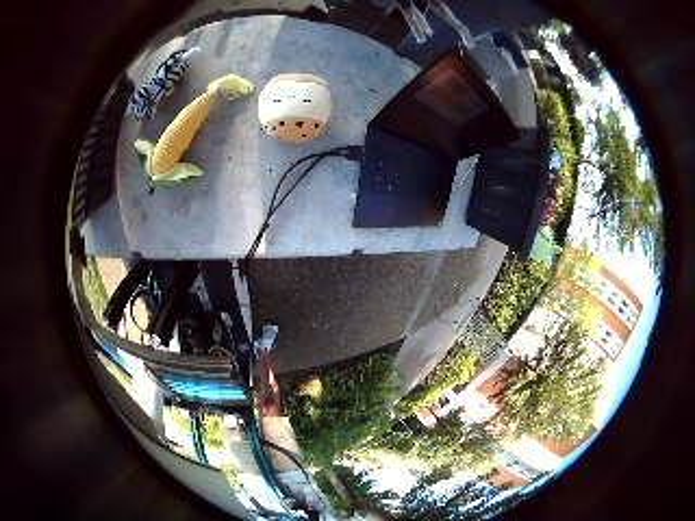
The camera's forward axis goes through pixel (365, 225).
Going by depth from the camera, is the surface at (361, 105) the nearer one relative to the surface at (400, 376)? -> Yes.
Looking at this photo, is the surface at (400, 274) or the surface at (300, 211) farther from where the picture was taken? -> The surface at (400, 274).
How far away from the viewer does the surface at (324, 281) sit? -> 104.0 centimeters.
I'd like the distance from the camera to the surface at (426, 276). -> 157.2 centimeters.
